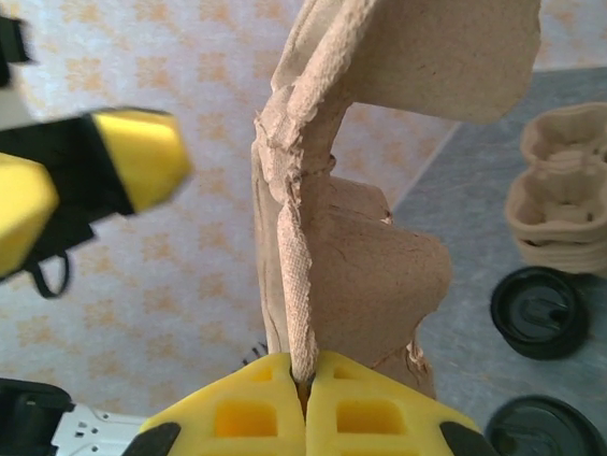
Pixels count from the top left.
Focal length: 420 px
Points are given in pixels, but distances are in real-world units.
A straight line from the point at (606, 264) to the point at (594, 215) would be 54 millimetres long.
The point at (603, 367) appears at a camera distance of 419 millimetres.
Along the camera's viewing axis, the point at (594, 215) is 434 millimetres out.
The camera sees the point at (16, 193) at a depth of 143 millimetres.
The vector from the point at (603, 367) to the point at (442, 317) has a length of 198 millimetres.
